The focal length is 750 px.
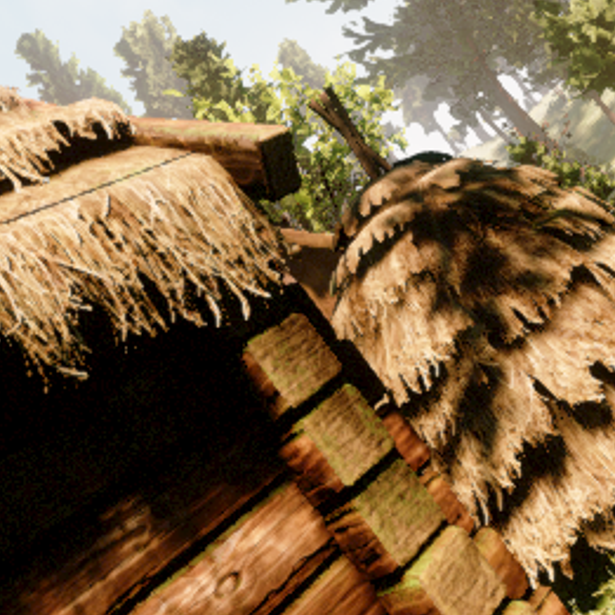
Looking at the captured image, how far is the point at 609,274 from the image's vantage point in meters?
5.02

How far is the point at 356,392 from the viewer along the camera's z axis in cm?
329

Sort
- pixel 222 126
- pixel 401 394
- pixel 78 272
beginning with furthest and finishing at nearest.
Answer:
1. pixel 401 394
2. pixel 222 126
3. pixel 78 272

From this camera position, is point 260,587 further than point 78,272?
Yes

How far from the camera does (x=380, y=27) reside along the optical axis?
75392 millimetres

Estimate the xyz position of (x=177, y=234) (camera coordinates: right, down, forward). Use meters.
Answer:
(-0.49, -0.31, 3.16)

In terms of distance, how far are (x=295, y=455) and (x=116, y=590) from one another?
0.74 meters

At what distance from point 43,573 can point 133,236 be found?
1.17 meters

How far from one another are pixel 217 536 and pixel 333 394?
668 millimetres

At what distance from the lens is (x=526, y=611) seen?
10.1 feet

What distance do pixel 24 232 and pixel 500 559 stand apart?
244 cm

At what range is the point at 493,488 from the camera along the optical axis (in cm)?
506

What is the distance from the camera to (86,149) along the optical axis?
3.88 metres

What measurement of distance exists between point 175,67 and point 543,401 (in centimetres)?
4134

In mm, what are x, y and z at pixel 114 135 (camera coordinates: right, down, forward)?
(-932, -883, 3966)

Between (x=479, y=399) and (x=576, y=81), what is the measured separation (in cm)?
3133

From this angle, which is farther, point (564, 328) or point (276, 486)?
point (564, 328)

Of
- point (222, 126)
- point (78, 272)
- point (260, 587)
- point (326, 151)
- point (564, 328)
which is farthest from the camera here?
point (326, 151)

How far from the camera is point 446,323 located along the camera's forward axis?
202 inches

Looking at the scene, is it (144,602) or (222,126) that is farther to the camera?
(222,126)

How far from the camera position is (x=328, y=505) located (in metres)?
3.30

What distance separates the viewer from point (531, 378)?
16.0ft

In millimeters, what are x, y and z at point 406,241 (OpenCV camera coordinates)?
(737, -490, 5478)
